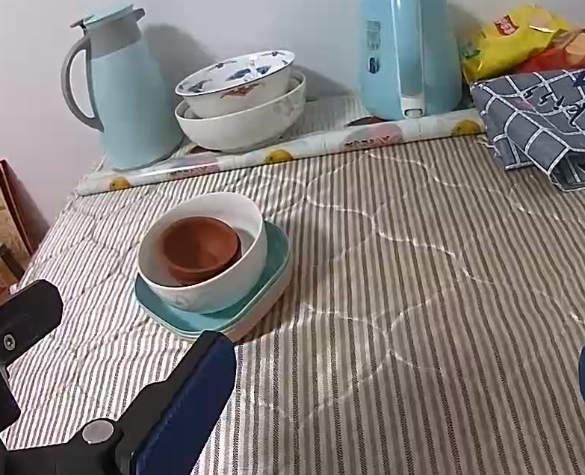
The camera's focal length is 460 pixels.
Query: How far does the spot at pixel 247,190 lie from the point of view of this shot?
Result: around 58 centimetres
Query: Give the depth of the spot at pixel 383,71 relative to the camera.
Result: around 58 centimetres
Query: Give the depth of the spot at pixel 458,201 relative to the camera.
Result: around 47 centimetres
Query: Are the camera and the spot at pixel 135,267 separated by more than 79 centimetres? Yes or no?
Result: no
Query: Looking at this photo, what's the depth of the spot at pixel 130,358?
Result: around 42 centimetres
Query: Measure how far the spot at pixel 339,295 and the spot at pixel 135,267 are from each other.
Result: around 25 centimetres
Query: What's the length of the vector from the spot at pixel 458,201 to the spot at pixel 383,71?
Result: around 22 centimetres
